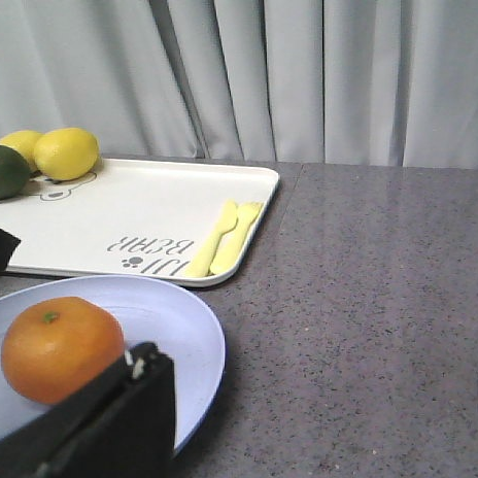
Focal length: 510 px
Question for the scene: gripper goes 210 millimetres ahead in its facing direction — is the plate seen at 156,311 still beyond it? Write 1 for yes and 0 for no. 1
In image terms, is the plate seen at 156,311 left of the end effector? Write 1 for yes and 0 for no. 1
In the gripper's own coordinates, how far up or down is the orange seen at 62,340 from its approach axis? down 10.6 centimetres
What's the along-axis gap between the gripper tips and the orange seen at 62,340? 18.2 centimetres
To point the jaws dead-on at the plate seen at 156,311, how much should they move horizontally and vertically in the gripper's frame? left 13.5 centimetres and down 13.5 centimetres
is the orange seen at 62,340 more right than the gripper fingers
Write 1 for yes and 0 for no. 0
